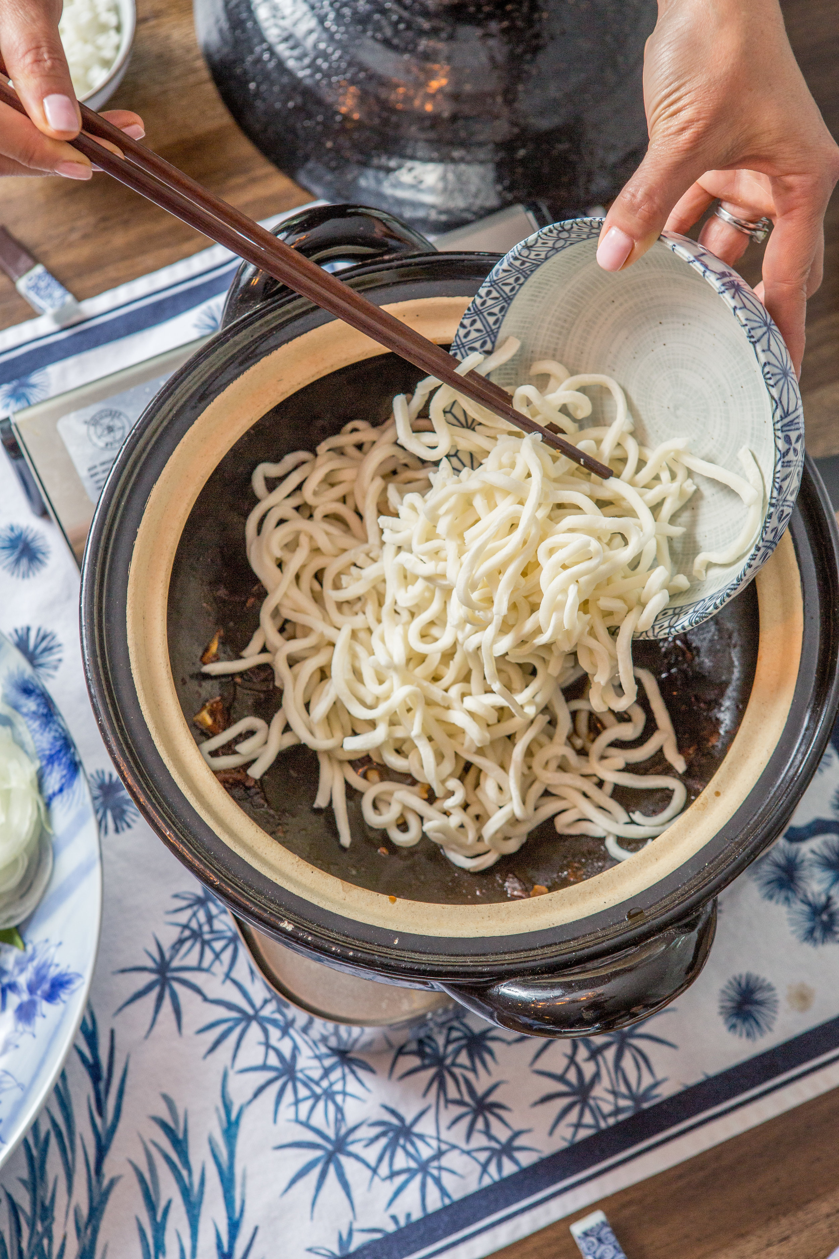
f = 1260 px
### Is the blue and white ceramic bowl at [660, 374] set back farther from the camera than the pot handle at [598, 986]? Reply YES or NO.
YES.

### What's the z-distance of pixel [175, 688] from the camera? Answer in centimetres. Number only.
48.5

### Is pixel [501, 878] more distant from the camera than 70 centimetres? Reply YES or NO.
NO.

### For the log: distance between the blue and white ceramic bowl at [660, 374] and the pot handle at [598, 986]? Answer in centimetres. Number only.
25.1

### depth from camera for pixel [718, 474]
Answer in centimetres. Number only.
50.7

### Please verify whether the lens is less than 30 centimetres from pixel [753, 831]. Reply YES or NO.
NO.

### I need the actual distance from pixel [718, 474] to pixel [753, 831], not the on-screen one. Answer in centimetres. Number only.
14.2

